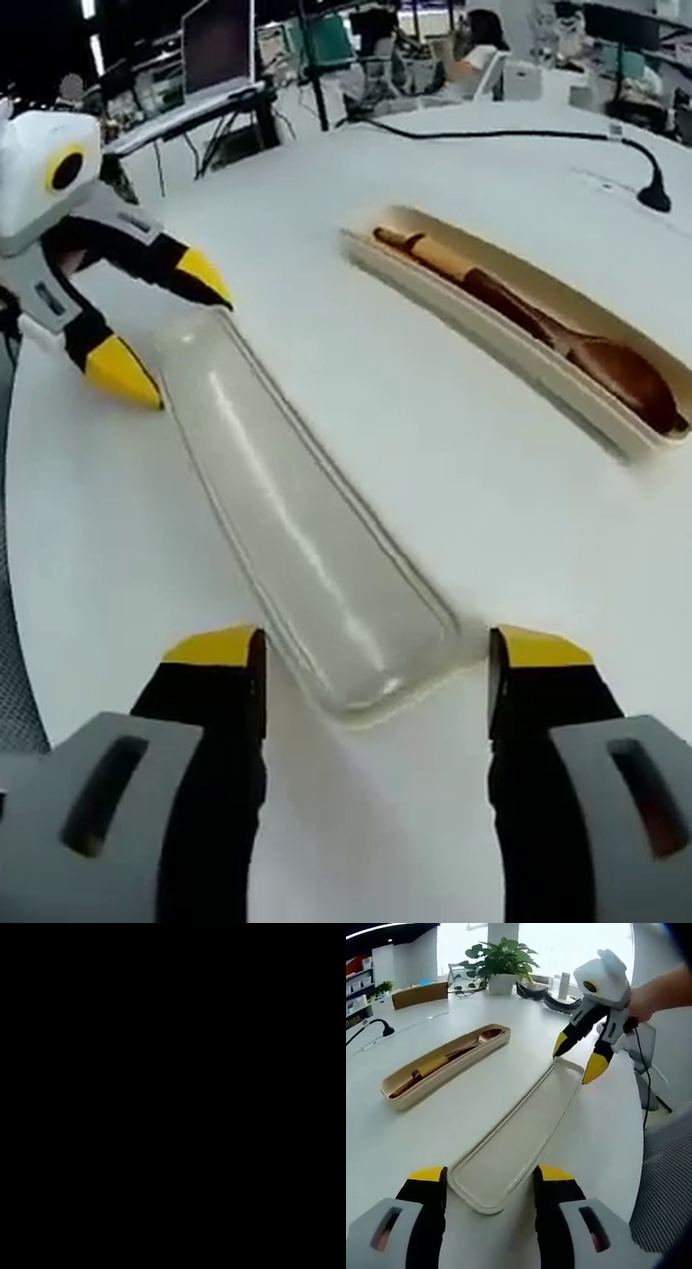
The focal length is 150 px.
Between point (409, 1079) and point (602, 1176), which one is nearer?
point (602, 1176)

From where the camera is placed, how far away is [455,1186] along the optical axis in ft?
0.316

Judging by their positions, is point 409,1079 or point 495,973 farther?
point 495,973

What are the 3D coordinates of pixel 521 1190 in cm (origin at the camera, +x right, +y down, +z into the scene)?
(0.5, 7.8, 10.9)

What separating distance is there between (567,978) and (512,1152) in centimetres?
112.8

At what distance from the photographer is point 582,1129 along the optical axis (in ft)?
0.545

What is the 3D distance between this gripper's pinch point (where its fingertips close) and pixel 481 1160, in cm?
1.2

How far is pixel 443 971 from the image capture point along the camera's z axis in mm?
2616

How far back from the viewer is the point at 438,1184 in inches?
2.82

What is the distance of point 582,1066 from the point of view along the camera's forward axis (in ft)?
0.869

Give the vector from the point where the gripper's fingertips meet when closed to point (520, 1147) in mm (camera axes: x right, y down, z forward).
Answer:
(23, -3, 18)

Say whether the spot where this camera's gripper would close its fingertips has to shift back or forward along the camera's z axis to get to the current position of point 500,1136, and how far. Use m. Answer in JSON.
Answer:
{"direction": "forward", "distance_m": 0.022}

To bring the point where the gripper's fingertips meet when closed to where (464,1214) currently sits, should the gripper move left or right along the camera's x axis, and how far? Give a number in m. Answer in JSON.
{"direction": "left", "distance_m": 0.018}

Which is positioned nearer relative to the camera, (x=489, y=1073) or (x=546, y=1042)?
(x=489, y=1073)

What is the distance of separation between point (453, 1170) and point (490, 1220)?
5.3cm

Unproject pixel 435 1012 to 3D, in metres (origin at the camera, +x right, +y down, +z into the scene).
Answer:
(-0.270, -0.286, 0.401)

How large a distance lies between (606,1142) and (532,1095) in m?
0.112

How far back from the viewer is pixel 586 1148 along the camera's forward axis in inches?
5.86

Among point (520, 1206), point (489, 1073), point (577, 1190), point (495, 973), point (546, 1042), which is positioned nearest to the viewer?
point (577, 1190)

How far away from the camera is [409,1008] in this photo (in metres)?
0.472

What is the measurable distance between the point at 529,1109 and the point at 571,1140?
0.059m

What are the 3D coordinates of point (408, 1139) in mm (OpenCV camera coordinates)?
(-109, 45, 120)

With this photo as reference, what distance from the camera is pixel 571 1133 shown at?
0.160 meters

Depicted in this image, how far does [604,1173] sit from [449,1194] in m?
0.153

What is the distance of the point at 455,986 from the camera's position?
0.559 meters

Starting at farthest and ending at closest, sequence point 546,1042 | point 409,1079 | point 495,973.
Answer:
point 495,973 → point 546,1042 → point 409,1079

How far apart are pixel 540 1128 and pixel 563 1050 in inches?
6.11
